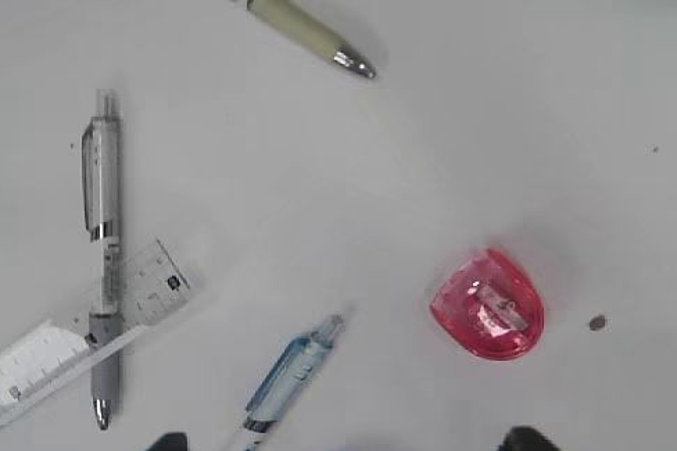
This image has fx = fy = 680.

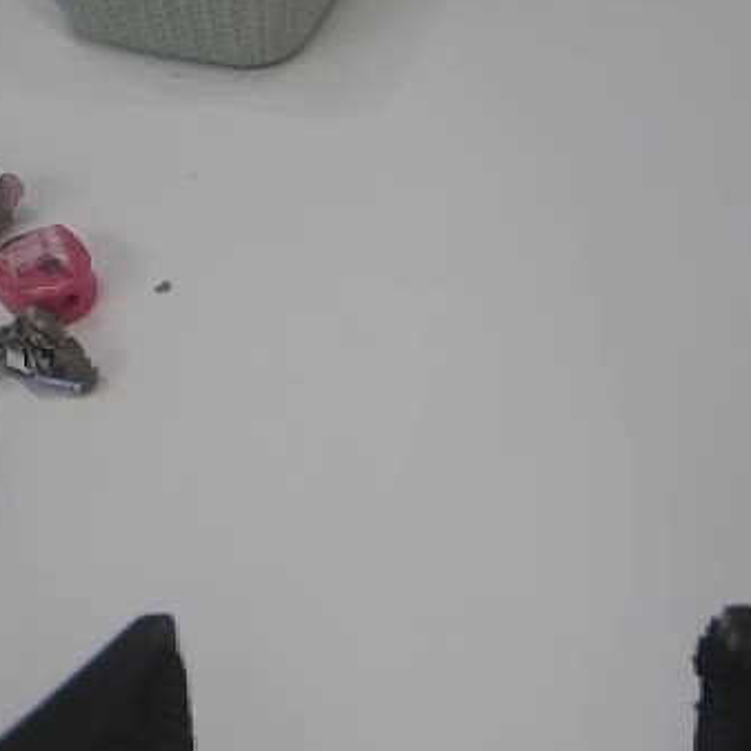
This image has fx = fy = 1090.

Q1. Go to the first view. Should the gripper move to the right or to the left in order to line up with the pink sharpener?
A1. right

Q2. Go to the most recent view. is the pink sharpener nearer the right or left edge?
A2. left

